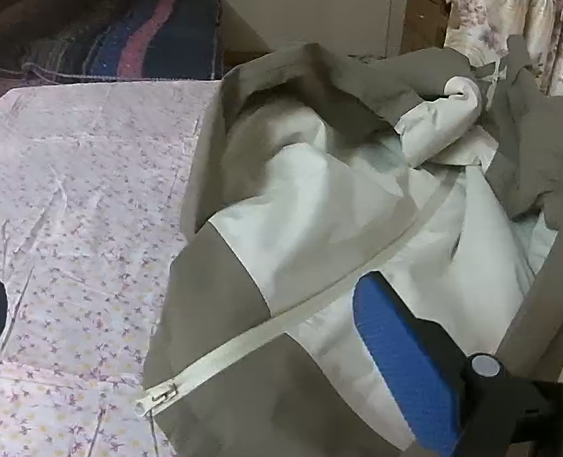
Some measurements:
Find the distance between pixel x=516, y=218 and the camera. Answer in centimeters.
About 34.6 cm.
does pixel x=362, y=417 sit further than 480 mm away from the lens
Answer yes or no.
No.
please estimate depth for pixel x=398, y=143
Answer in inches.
About 15.4 in.
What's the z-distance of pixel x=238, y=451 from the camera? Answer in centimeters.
About 19.3 cm.
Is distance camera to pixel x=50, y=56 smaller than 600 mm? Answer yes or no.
No.
